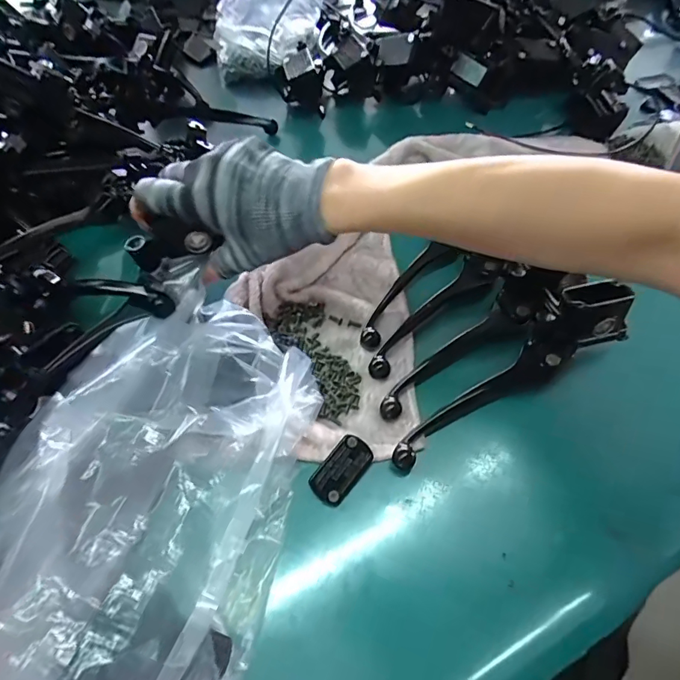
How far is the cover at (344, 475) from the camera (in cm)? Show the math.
Edges: (365, 442), (319, 499)
True size ~ 5.5 cm
Size in the image = sqrt((365 - 319)**2 + (499 - 442)**2) = 73 px
Focal length ~ 450 px
Depth = focal length * true size / size in the image = 450 * 5.5 / 73 = 33.9 cm
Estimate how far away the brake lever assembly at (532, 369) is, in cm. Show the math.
Edges: (396, 445), (634, 298)
True size ~ 22.7 cm
Size in the image = sqrt((634 - 396)**2 + (445 - 298)**2) = 280 px
Depth = focal length * true size / size in the image = 450 * 22.7 / 280 = 36.5 cm
